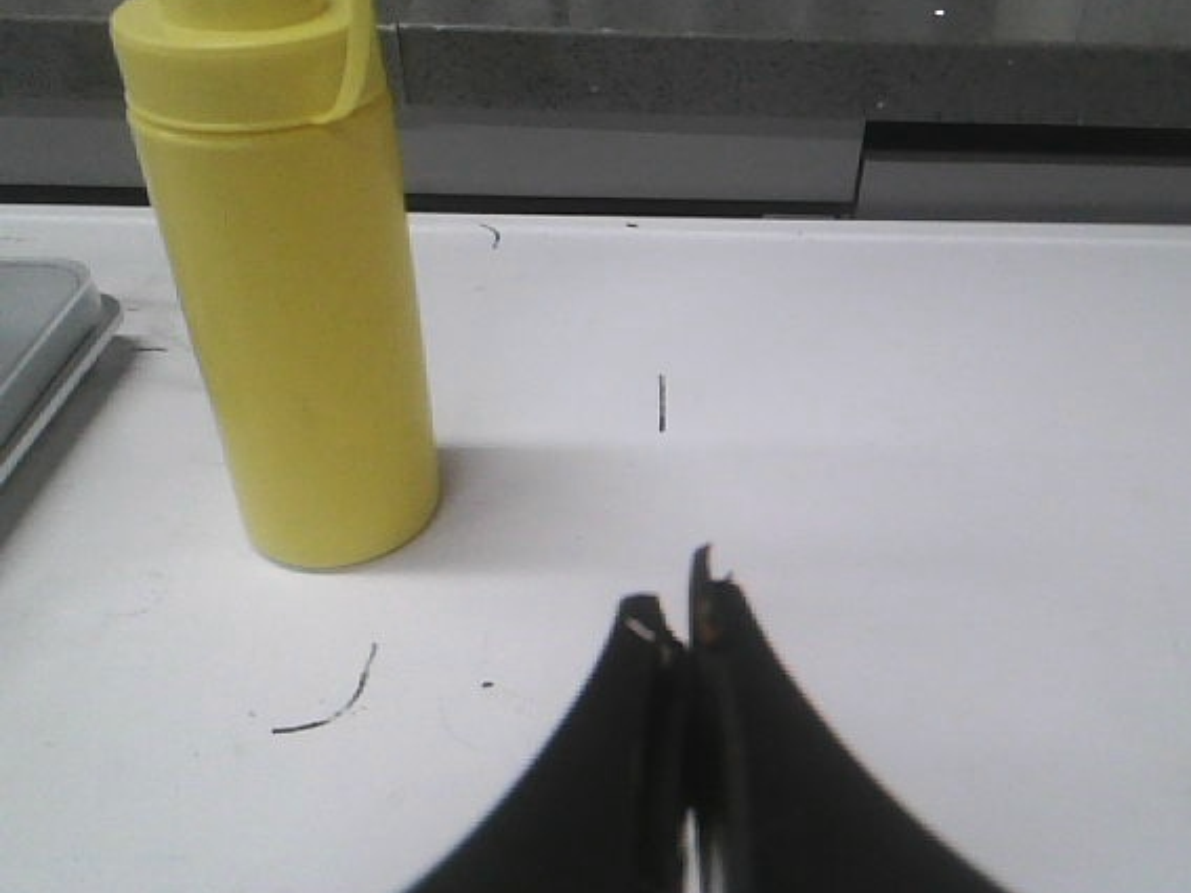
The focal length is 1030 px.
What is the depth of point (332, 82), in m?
0.244
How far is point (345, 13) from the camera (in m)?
0.248
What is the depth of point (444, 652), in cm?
29.9
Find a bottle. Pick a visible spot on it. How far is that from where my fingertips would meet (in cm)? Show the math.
Where the fingertips would meet: pixel (692, 672), depth ≈ 11.7 cm
Bottle: pixel (259, 106), depth ≈ 23.9 cm
Ahead = object depth - fingertip depth = 23.9 - 11.7 = 12.2 cm
Right of the fingertips ≈ -9.6 cm
Down from the fingertips ≈ -9.7 cm
Straight-line distance = √(ahead² + right² + down²) = √(12.2² + (-9.6)² + (-9.7)²) = 18.3 cm
